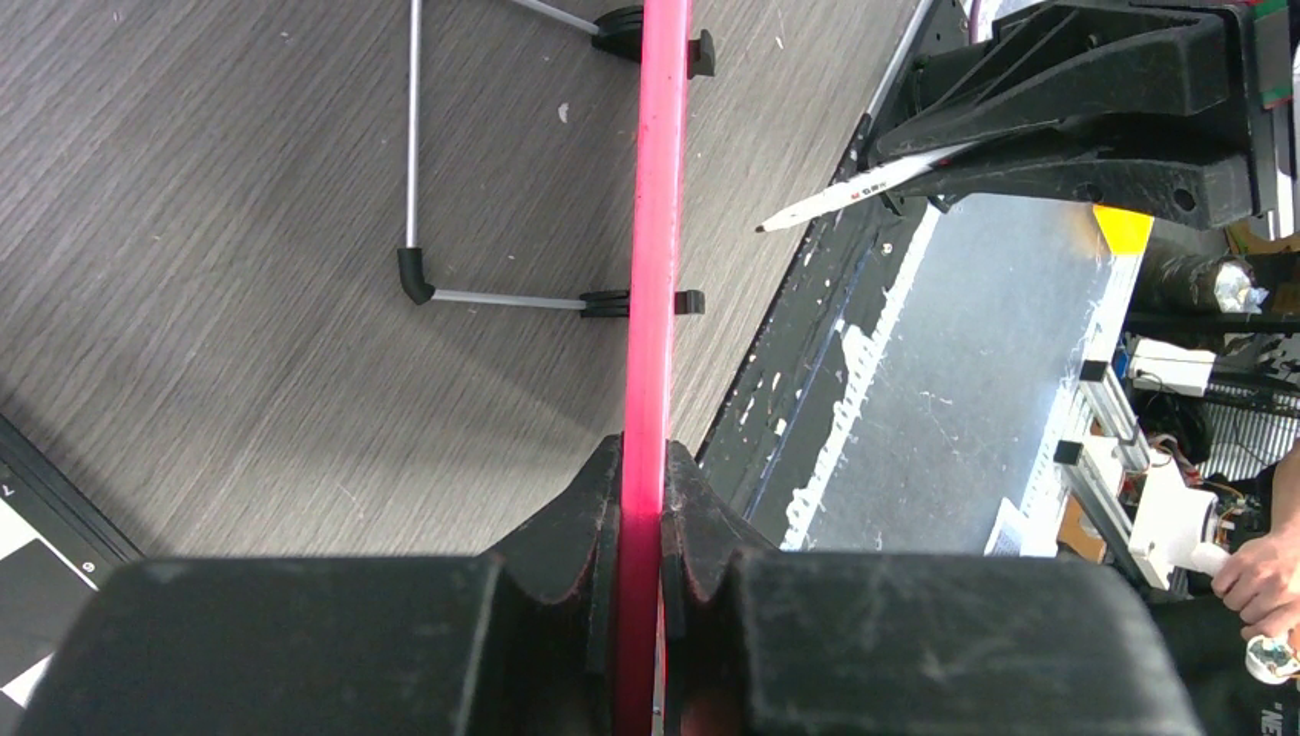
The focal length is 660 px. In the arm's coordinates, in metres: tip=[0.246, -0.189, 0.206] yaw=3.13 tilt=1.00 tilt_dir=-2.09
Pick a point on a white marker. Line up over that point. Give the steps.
White marker: pixel (896, 172)
Going straight down, the gripper lands at: (389, 396)
Offset right in the picture ≈ 0.156 m
Offset up in the picture ≈ 0.093 m
Picture right, in the arm's axes = (cos(yaw), sin(yaw)) = (cos(3.13), sin(3.13)) = (-1.000, 0.012)
Picture up, in the arm's axes = (-sin(yaw), cos(yaw)) = (-0.012, -1.000)
Move = offset right * picture right + offset up * picture up = 0.156 * (-1.000, 0.012) + 0.093 * (-0.012, -1.000) = (-0.157, -0.091) m
Goal = tip + move = (0.246, -0.189) + (-0.157, -0.091) = (0.089, -0.280) m
Length of the move = sqrt((-0.157)^2 + (-0.091)^2) = 0.181 m
Lined up before the move (within 0.02 m)? 0.181 >= 0.02, so no
